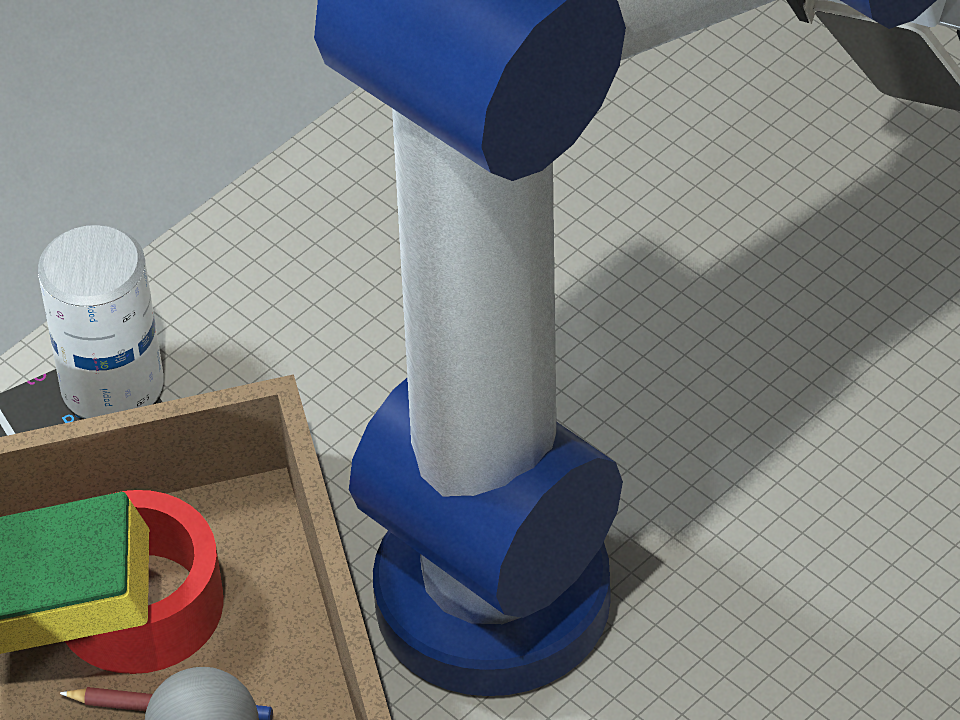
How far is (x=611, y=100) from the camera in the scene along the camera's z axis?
2657mm

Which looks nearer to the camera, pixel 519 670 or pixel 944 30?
pixel 519 670

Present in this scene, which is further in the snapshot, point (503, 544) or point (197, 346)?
point (197, 346)

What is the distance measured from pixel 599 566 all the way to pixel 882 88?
1.249ft

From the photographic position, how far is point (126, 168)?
3869 millimetres

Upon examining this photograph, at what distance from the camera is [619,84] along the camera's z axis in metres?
2.667

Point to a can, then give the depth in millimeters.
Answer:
(101, 321), 2414 millimeters

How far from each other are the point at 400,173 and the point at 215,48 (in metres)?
1.910

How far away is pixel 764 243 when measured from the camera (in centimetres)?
257.0

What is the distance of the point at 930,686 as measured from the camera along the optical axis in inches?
92.12

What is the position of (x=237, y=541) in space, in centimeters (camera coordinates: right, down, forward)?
(-14.9, 11.2, 242.6)

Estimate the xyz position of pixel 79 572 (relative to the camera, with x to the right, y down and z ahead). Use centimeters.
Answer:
(-23.3, 12.4, 229.6)

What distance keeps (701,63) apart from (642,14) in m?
0.639

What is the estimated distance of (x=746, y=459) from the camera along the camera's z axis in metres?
2.455

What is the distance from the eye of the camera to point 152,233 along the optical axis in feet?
12.510

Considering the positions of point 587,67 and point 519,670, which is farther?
point 519,670

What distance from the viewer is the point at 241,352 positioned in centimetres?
252.8

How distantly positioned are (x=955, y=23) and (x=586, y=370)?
0.354 metres
